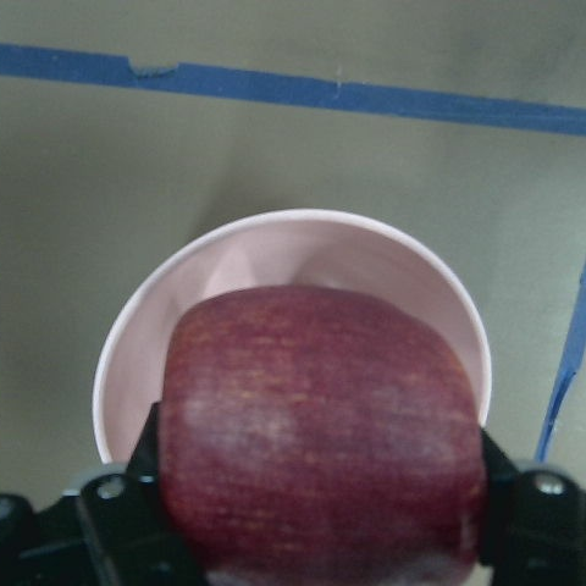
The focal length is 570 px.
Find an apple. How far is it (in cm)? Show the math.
Position in the image: (319, 436)
Edges: (159, 435), (479, 435)
Size in the image = 479 - 159 = 320 px
Physical size ≈ 6.5 cm
Depth = focal length · physical size / size in the image = 570 · 6.5 / 320 = 11.6 cm
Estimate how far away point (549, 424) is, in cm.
25.4
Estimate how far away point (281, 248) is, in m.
0.21
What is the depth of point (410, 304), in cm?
22.0
